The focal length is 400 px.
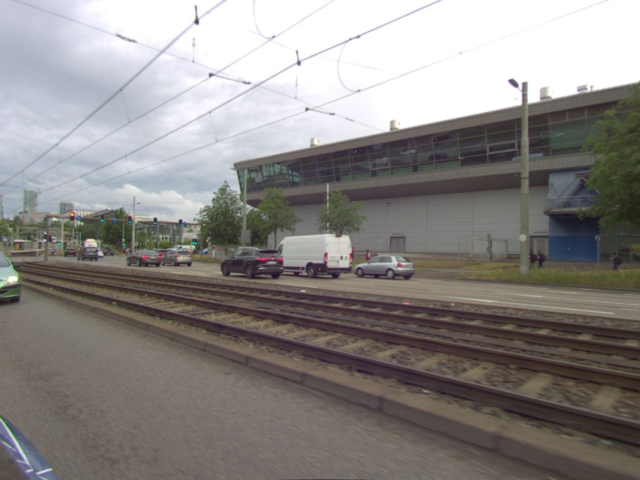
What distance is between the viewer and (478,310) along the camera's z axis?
9.34 meters

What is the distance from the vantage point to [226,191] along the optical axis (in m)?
54.2

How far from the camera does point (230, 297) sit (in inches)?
499

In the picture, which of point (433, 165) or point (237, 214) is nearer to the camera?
point (433, 165)

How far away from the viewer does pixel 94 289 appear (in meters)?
16.7

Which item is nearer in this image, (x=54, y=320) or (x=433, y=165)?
(x=54, y=320)

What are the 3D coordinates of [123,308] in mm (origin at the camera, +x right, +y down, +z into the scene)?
(-5114, 1723, 10519)

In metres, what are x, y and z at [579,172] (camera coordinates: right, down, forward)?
(24.73, -6.27, 37.41)

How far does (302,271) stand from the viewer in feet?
76.9

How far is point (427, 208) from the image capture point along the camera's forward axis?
51223mm

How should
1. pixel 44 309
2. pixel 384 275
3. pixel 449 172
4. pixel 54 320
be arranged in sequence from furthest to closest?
pixel 449 172, pixel 384 275, pixel 44 309, pixel 54 320

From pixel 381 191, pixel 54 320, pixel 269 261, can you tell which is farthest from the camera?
pixel 381 191

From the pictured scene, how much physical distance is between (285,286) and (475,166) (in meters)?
33.5

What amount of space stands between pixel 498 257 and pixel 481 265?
229 inches

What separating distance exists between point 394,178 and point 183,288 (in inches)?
1460

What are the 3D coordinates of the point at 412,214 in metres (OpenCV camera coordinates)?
(12.24, -3.26, 52.55)

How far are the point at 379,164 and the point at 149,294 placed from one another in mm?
40476

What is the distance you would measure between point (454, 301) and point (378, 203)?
4531 cm

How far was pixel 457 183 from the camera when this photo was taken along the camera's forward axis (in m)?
45.3

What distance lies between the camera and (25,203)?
38.3 metres

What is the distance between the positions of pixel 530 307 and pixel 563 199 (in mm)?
33652

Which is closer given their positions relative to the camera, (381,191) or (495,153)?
(495,153)

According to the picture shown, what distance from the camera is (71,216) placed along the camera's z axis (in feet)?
161
